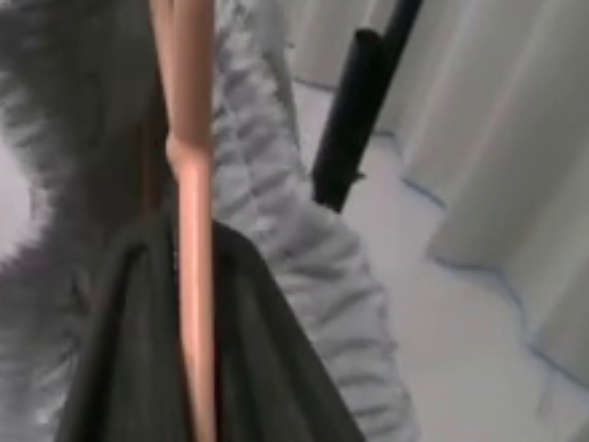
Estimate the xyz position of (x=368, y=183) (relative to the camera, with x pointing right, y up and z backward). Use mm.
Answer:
(136, 74, -1826)

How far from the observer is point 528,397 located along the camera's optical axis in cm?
154.8

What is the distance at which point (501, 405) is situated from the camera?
1521 mm

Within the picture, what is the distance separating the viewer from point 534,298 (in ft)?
5.348

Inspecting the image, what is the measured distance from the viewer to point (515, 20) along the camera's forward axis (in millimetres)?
1516

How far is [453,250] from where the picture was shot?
66.38 inches

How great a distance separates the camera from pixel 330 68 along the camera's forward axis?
1.900 m

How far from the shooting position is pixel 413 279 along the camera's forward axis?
1.676 meters

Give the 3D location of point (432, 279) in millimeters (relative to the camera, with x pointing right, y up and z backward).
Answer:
(242, -110, -1686)

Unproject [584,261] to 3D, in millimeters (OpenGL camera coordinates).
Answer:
(440, -65, -1478)

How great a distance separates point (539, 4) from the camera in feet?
4.828

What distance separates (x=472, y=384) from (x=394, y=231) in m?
0.348

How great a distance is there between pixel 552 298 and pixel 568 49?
0.418 m

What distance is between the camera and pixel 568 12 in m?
1.381

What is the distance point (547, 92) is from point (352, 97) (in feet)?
2.351
